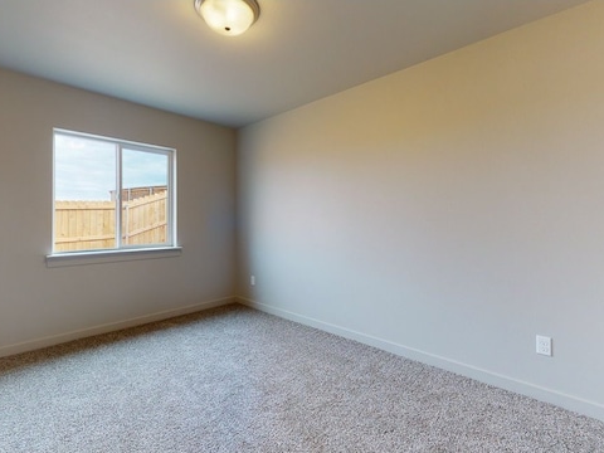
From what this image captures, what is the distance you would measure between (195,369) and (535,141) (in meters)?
2.82

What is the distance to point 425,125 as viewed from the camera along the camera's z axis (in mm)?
2628

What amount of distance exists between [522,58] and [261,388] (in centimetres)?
277

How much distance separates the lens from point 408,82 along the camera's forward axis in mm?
2720

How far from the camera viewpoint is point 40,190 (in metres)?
2.75

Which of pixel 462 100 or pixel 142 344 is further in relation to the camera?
pixel 142 344

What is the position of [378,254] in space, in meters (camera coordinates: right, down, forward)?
(0.67, 0.25, 2.95)

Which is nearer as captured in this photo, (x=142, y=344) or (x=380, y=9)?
(x=380, y=9)

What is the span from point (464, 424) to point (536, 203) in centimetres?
141

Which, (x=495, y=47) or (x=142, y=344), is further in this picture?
(x=142, y=344)

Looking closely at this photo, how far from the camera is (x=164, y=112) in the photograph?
11.8ft

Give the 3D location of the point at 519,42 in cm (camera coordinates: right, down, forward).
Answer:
(140, -120, 220)

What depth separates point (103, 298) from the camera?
125 inches

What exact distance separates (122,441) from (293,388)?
3.41 ft

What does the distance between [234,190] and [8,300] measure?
260 centimetres

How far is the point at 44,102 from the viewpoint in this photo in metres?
2.75

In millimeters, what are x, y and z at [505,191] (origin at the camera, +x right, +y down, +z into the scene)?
(1357, -232, 2265)

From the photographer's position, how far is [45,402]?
1.94m

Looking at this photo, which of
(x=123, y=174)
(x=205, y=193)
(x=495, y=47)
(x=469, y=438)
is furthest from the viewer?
(x=205, y=193)

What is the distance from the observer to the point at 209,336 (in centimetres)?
311

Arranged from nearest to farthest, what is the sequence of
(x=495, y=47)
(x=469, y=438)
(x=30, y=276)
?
(x=469, y=438), (x=495, y=47), (x=30, y=276)

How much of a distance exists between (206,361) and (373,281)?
5.17 ft

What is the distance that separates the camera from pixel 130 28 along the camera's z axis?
80.9 inches
